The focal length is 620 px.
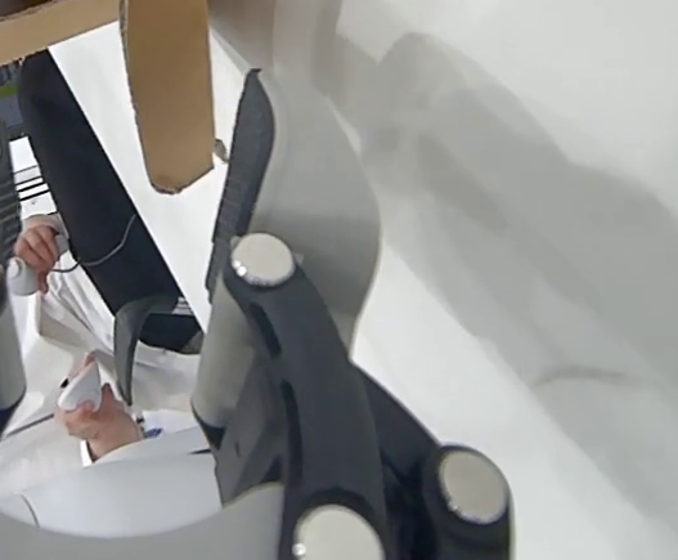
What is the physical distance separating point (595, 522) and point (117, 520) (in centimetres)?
47.8

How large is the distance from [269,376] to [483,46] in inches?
2.28

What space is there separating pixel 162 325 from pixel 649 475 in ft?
2.710

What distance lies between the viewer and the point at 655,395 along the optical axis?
0.347 ft

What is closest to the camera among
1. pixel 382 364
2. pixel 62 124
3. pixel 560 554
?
pixel 560 554

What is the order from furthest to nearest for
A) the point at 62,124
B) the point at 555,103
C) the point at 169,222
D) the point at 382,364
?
1. the point at 62,124
2. the point at 169,222
3. the point at 382,364
4. the point at 555,103

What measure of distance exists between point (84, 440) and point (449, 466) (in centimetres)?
97.1

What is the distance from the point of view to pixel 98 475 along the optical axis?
56.1 centimetres

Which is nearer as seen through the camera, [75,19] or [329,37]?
[329,37]

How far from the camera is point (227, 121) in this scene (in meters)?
0.210

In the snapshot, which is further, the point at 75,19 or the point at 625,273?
the point at 75,19

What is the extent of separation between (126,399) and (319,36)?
88.6 centimetres

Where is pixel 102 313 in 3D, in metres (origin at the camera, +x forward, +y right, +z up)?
(0.943, -0.359, -0.061)

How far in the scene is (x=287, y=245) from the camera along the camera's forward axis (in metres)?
0.095

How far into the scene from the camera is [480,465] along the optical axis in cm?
8.4

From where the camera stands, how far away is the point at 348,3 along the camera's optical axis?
119 mm

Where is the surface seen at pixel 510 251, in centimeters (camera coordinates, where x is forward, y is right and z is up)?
(11.8, 2.8, 0.6)

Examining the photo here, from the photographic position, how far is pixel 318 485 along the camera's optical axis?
74mm

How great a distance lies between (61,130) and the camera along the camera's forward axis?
0.721m

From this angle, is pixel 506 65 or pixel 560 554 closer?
pixel 506 65

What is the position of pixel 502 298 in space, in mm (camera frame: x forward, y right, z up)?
(127, 28, -2)

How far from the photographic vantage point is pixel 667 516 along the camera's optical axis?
11.7cm

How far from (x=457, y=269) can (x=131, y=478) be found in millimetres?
510
